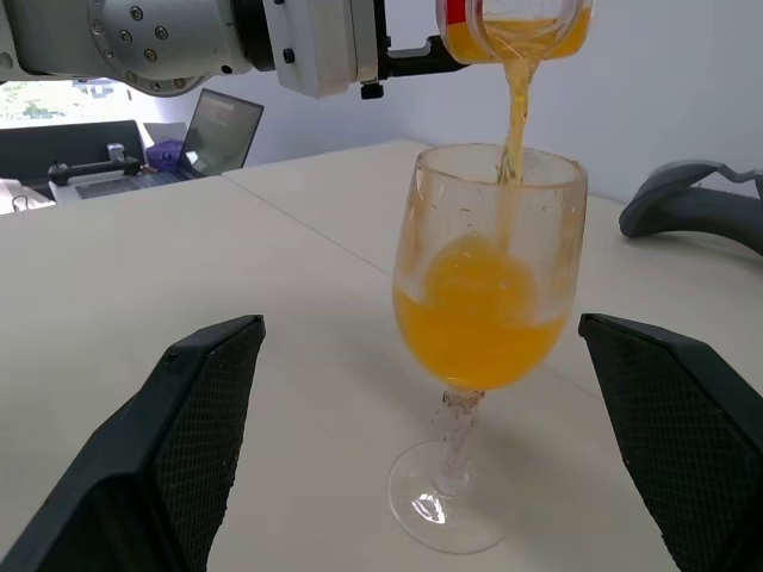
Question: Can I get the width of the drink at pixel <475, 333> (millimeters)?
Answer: 52 millimeters.

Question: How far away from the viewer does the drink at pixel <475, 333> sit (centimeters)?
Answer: 15.9 centimeters.

